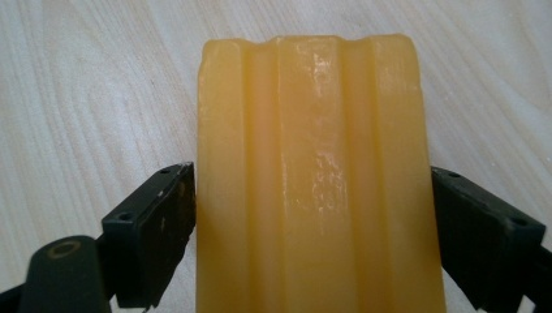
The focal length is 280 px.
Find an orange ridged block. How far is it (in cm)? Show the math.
Location: (317, 228)
Opposite edges: (198, 174), (430, 174)
Size in the image = 430 - 198 = 232 px
Physical size ≈ 6.4 cm
Distance = focal length · physical size / size in the image = 280 · 6.4 / 232 = 7.7 cm
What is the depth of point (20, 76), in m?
0.122
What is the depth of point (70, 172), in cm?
11.6
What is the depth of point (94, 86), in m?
0.121
